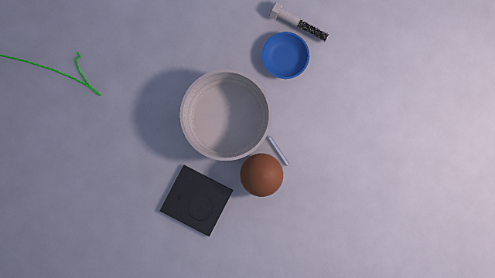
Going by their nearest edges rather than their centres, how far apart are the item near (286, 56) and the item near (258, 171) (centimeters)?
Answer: 12.2
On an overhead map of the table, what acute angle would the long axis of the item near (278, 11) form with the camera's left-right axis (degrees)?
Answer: 29
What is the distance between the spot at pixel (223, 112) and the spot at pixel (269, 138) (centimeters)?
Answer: 8.6
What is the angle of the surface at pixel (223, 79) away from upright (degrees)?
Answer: 11
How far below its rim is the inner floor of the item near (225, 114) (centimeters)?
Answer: 5.7
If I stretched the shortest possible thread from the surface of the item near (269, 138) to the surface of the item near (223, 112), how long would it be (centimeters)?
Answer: 1.4
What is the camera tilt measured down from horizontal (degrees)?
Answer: 88
